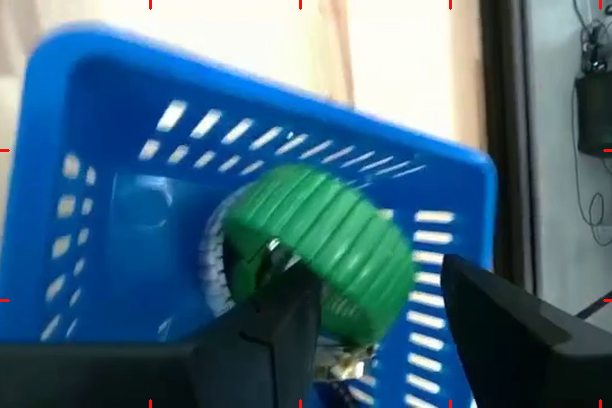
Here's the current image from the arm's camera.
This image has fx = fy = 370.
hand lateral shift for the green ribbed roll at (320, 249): 16 mm left
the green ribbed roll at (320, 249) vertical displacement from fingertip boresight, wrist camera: 23 mm up
